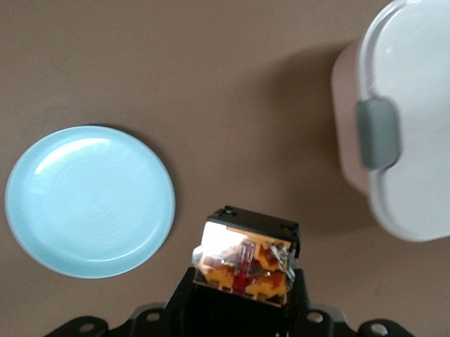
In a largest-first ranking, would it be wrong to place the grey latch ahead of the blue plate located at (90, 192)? Yes
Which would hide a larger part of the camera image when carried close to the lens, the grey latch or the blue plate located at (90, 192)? The blue plate
